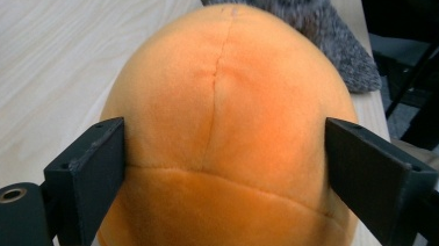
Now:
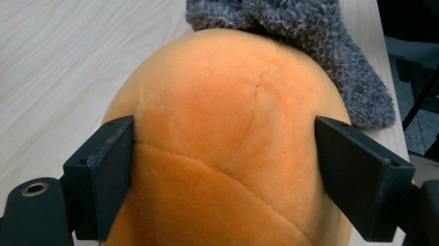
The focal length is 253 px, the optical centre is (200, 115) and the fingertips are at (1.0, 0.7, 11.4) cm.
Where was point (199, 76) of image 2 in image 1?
[208, 33]
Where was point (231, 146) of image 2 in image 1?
[235, 96]
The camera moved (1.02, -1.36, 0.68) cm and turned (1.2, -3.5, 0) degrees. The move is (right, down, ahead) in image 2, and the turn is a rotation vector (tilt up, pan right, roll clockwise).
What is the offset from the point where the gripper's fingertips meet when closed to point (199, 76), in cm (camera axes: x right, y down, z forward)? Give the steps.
In image 1: (208, 33)
Lens distortion: small
Without the rotation = (208, 33) rotated by (-1.2, 3.5, 0) degrees = (223, 39)
Parallax in y = 39 − 76 = -37 px
Pixels from centre = 39 − 115 = -76 px
Depth = (focal length × move down − pixels from centre × move ahead) ÷ parallax = (253 × (-1.36) − (-76) × 0.68) ÷ (-37) = (-344.08 − (-51.68)) ÷ (-37) = -292.4 ÷ (-37) = 7.9 cm
Right of the camera = (x − centre x) × depth ÷ focal length = (199 − 200) × 7.9 ÷ 253 = 0.0 cm
Down from the camera = (y − centre y) × depth ÷ focal length = (76 − 115) × 7.9 ÷ 253 = -1.2 cm
Offset = (right, down, depth) − fingertips = (0.0, -1.2, 7.9) − (1.0, 0.7, 11.4) = (-1.0, -1.9, -3.5) cm
Between the fingers? no
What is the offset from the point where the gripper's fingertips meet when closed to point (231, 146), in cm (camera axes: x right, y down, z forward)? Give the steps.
In image 1: (235, 96)
Lens distortion: small
Without the rotation = (235, 96) rotated by (-1.2, 3.5, 0) degrees = (251, 101)
Parallax in y = 101 − 146 = -45 px
Pixels from centre = 101 − 115 = -14 px
Depth = (focal length × move down − pixels from centre × move ahead) ÷ parallax = (253 × (-1.36) − (-14) × 0.68) ÷ (-45) = (-344.08 − (-9.52)) ÷ (-45) = -334.56 ÷ (-45) = 7.4 cm
Right of the camera = (x − centre x) × depth ÷ focal length = (231 − 200) × 7.4 ÷ 253 = 0.9 cm
Down from the camera = (y − centre y) × depth ÷ focal length = (146 − 115) × 7.4 ÷ 253 = 0.9 cm
Offset = (right, down, depth) − fingertips = (0.9, 0.9, 7.4) − (1.0, 0.7, 11.4) = (-0.1, 0.2, -4.0) cm
Between the fingers? maybe
